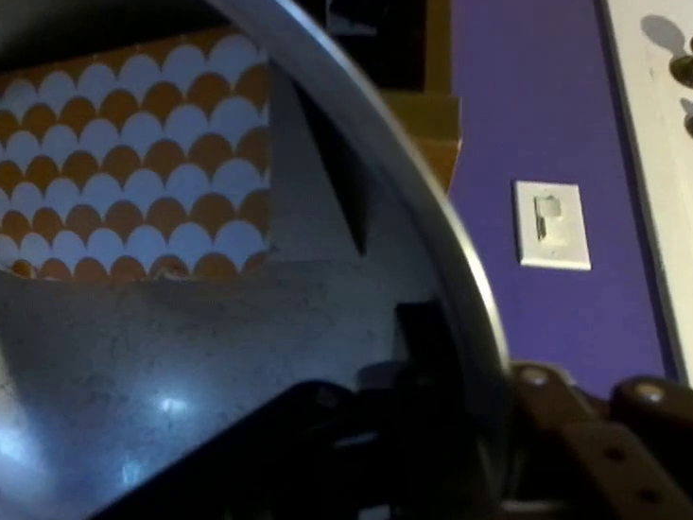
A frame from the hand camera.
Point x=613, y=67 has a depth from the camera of ninety-nine centimetres.
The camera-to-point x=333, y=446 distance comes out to twelve centimetres.
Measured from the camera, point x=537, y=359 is seventy-four centimetres away.
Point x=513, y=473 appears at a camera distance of thirteen centimetres.
